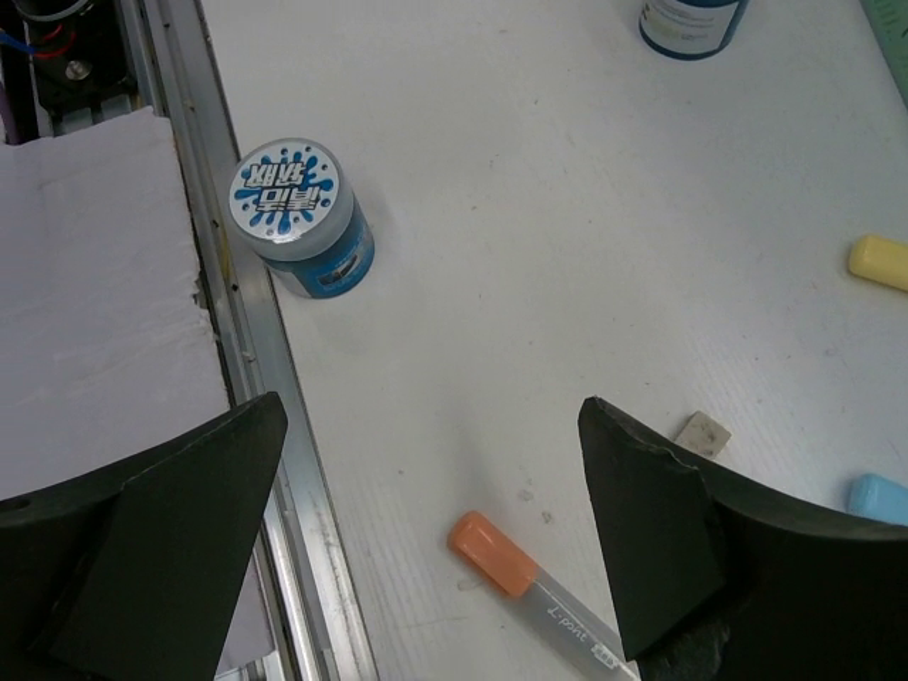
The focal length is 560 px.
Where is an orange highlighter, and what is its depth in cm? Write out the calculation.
Position in the image: (562, 620)
Opposite edges: (529, 622), (561, 586)
Apparent size = √((561 − 529)² + (622 − 586)²) = 48 px
Physical size ≈ 2.3 cm
Depth = focal length × physical size ÷ apparent size = 560 × 2.3 ÷ 48 = 26.8 cm
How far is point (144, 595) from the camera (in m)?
0.084
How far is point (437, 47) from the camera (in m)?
0.394
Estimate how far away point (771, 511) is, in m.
0.075
